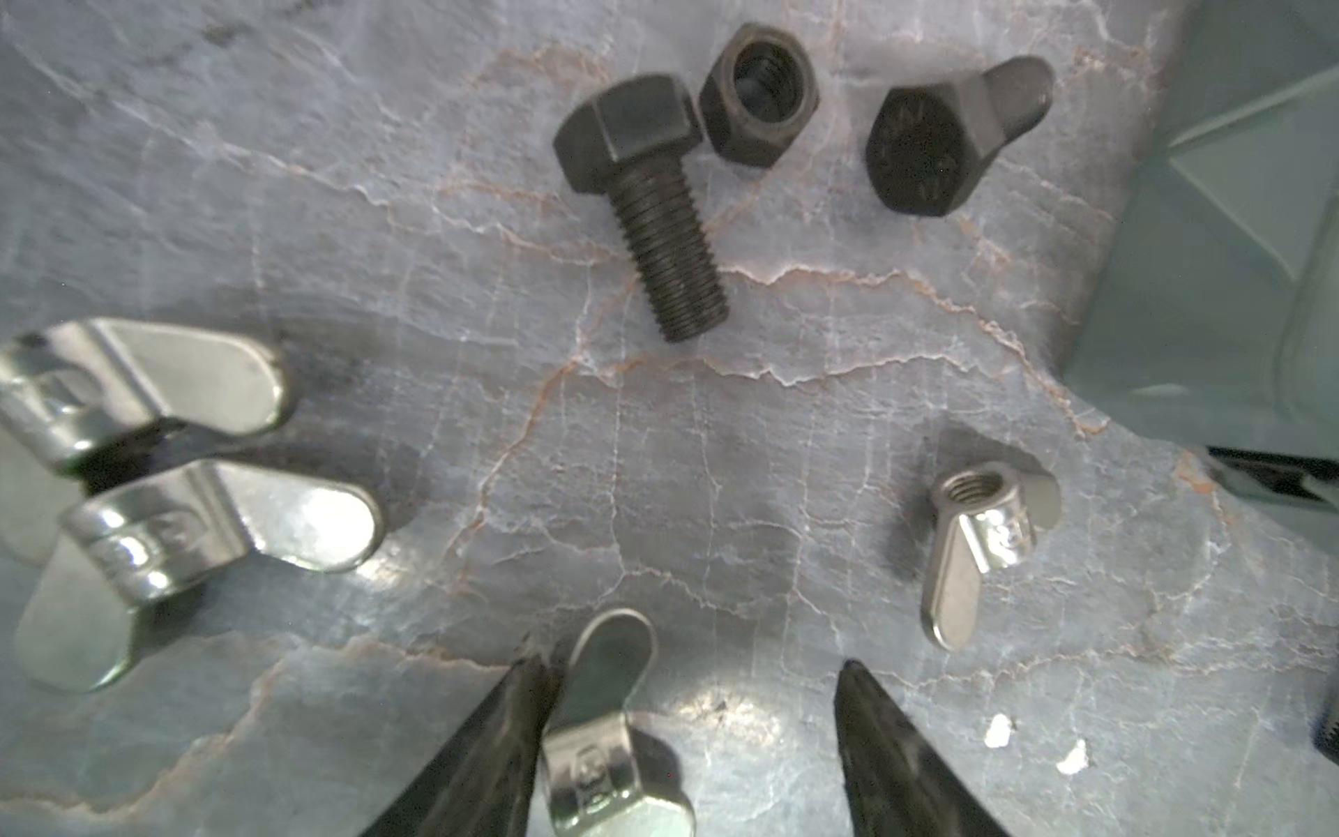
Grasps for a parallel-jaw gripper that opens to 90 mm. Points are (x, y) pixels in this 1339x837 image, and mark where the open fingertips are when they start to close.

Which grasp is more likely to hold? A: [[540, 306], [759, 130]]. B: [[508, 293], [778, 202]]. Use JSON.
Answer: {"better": "B", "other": "blocked"}

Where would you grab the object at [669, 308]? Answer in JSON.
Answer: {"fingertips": [[547, 38], [757, 401]]}

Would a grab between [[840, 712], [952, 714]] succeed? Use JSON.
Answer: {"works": false, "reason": "misses"}

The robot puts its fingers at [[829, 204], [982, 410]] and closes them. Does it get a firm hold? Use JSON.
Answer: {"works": false, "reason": "misses"}

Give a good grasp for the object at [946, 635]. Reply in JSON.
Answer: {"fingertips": [[888, 481], [997, 590]]}

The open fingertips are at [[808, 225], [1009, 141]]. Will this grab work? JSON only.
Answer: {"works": true}

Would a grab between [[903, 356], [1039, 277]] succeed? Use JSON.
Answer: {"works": false, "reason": "misses"}

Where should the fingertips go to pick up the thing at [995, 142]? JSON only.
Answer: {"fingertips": [[817, 4], [999, 291]]}

